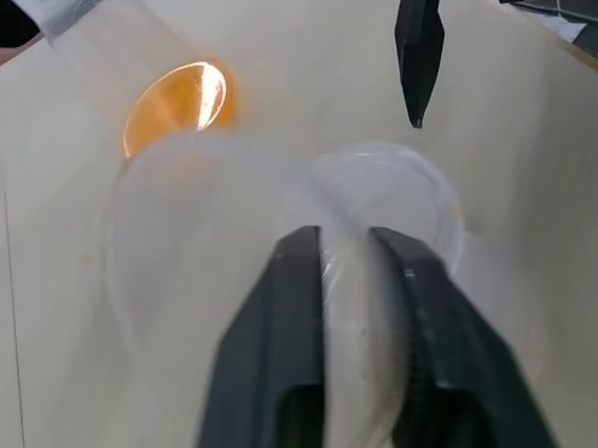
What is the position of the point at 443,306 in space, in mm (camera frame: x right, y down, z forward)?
(20, 12, 67)

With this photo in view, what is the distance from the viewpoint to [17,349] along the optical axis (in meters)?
0.37

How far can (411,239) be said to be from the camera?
8.2 cm

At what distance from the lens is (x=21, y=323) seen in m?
0.38

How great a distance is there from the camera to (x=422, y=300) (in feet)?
0.22

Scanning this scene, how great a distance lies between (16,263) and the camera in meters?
0.42

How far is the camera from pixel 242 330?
66 mm

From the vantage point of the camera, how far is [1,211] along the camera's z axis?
47.4 centimetres

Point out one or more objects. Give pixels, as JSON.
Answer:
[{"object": "funnel", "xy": [366, 285]}]

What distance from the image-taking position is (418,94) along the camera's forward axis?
207 millimetres
